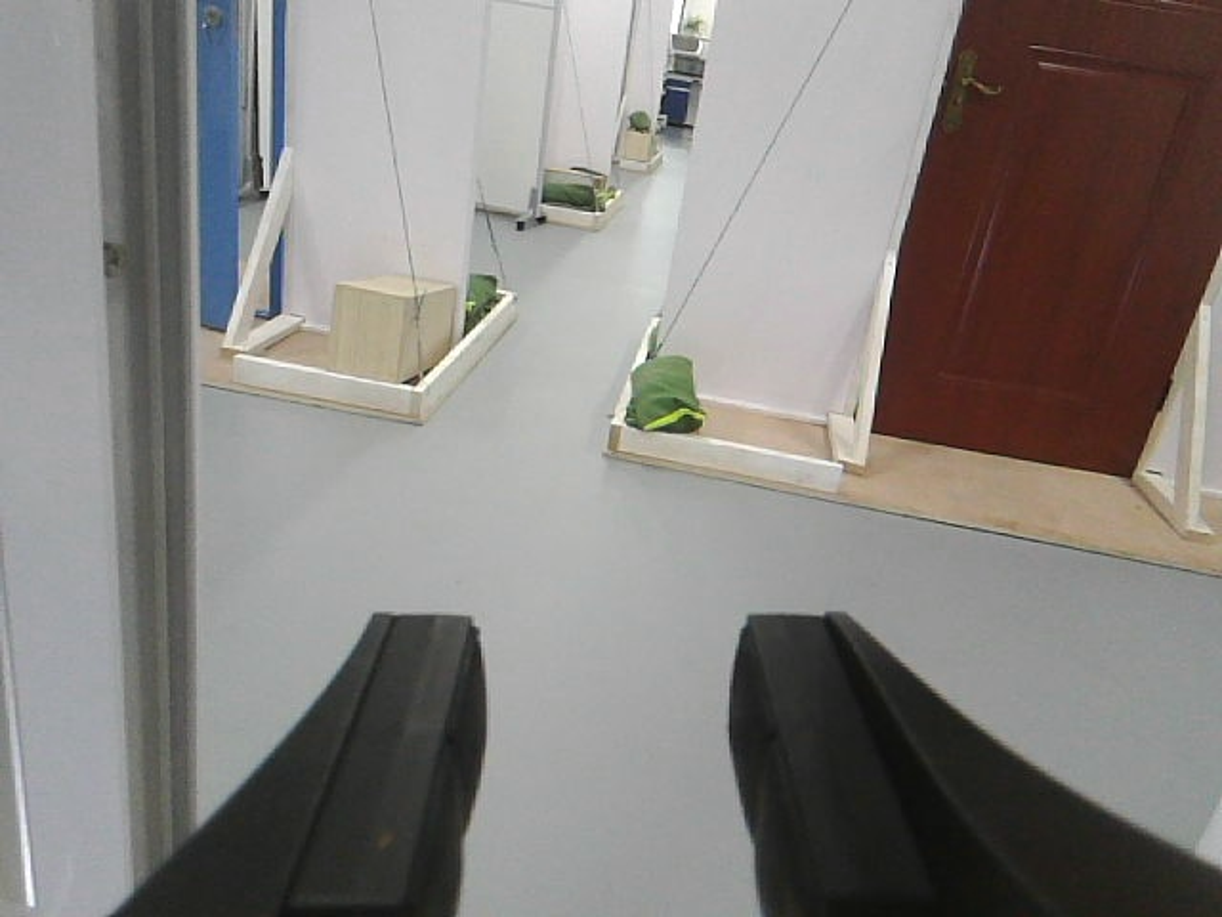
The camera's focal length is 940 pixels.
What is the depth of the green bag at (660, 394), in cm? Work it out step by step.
Actual span ≈ 18.1 cm
Endpoints: (631, 394), (695, 394)
Apparent span = 695 - 631 = 64 px
Distance = focal length · actual span / apparent span = 940 · 18.1 / 64 = 265.8 cm
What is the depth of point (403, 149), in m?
2.88
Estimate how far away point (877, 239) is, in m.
2.82
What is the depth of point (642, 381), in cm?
270.9
